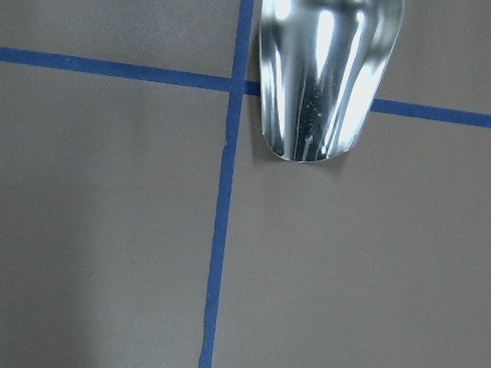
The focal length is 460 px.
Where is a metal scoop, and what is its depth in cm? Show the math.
Pixel: (325, 49)
Edges: (262, 81), (380, 81)
Span in pixels = 380 - 262 = 118 px
True span ≈ 8.2 cm
Distance = focal length × true span / span in pixels = 460 × 8.2 / 118 = 32.0 cm
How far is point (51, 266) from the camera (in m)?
0.339
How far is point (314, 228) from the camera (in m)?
0.356
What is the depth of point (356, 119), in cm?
33.0
